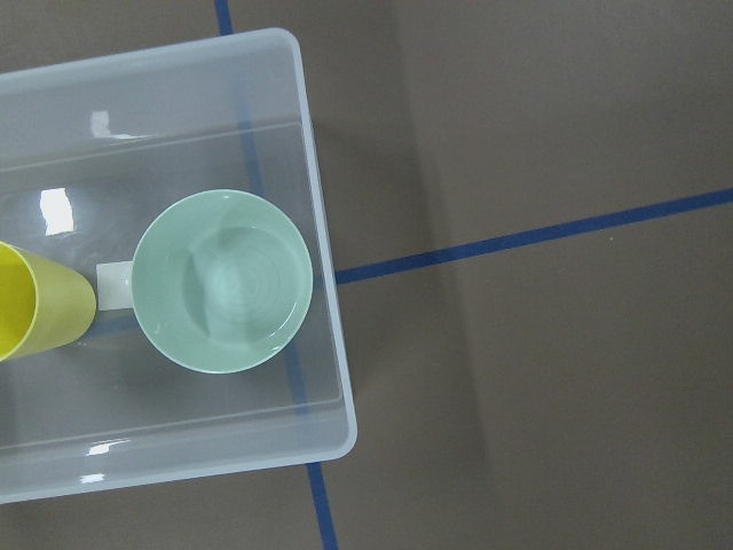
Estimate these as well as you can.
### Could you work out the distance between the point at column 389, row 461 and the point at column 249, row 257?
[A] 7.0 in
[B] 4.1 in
A

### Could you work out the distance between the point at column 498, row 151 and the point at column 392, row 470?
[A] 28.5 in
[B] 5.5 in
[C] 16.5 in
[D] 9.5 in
D

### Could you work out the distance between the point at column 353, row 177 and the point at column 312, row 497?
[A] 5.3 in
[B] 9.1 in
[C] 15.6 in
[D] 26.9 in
B

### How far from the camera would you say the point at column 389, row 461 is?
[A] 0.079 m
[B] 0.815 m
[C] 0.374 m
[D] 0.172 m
C

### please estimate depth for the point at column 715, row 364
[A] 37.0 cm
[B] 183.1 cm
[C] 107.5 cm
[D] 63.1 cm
A

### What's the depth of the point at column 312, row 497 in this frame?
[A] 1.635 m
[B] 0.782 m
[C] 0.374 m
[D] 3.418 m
C

